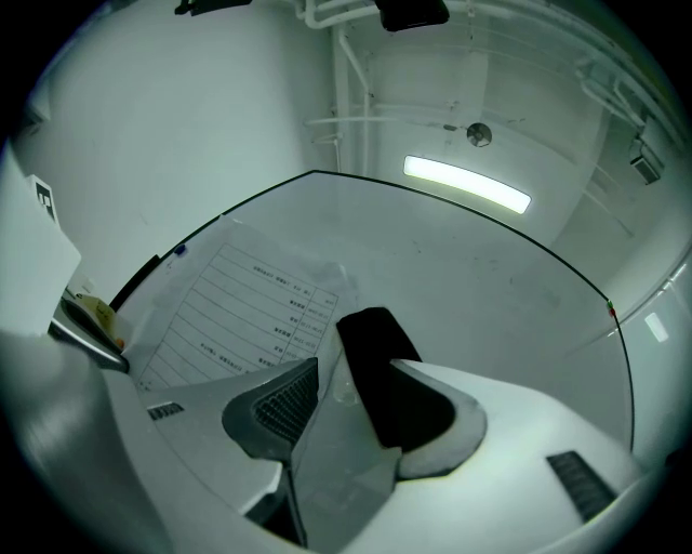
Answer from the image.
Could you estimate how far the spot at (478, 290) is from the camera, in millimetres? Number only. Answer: 202
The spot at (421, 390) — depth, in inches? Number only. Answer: 2.7
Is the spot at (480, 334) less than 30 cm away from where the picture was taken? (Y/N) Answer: Y
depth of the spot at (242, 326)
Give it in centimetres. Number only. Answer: 16.4
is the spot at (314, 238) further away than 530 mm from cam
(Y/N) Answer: N
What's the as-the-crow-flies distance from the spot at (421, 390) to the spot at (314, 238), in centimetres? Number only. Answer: 25.3
